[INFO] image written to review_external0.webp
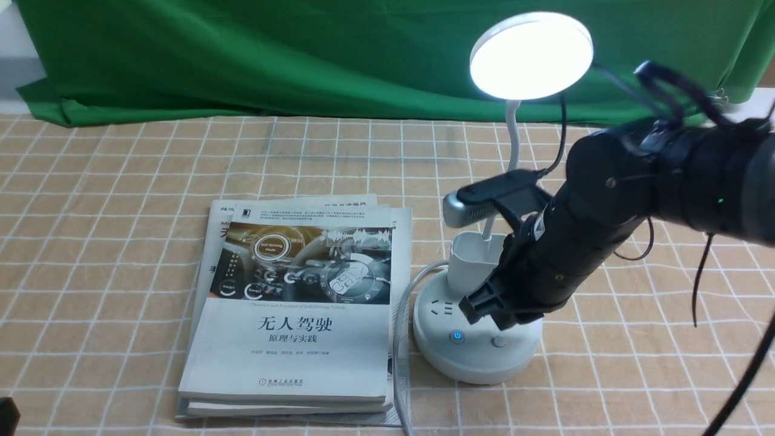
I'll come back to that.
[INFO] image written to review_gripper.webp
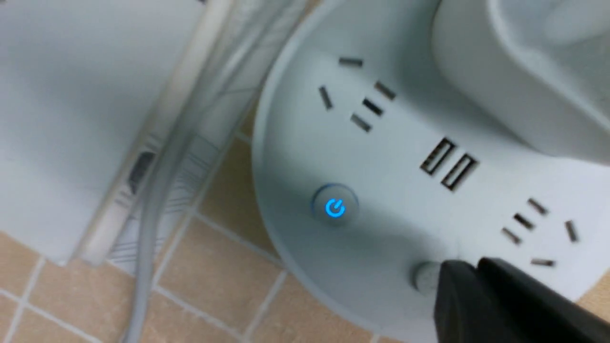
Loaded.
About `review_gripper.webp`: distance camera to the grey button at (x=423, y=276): 15.5 cm
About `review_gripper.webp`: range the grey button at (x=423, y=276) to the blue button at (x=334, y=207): 4.0 cm
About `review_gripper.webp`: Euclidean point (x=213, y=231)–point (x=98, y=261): 4.6 cm
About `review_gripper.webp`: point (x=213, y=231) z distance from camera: 18.7 cm
